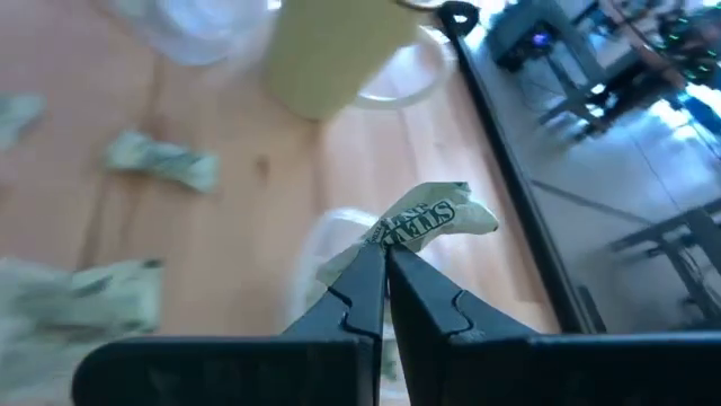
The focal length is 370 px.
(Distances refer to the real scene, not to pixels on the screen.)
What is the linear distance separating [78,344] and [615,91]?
3804 millimetres

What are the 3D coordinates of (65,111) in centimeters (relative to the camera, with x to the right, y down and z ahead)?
(-15.3, -4.7, 19.1)

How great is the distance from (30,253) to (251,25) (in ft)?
0.661

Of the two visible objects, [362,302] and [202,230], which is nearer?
[362,302]

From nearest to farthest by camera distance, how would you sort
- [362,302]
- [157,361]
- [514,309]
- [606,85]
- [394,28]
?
[157,361]
[362,302]
[394,28]
[514,309]
[606,85]

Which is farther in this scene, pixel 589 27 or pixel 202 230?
pixel 589 27

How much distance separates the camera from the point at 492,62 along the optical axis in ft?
10.538

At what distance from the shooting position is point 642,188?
352.2 cm

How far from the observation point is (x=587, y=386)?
0.121 feet

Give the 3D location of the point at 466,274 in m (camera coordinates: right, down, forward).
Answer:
(0.088, 0.060, 0.297)

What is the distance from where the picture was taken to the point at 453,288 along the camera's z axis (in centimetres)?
7.8

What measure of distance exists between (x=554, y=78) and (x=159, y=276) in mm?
3704

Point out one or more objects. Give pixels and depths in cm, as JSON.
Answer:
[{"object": "packet", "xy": [428, 217], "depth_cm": 10.9}]

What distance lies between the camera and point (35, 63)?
7.66 inches

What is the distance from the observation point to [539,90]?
10.637 feet

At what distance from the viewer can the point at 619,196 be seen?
314.3cm

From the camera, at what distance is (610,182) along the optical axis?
3220mm

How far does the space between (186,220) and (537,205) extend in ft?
1.101
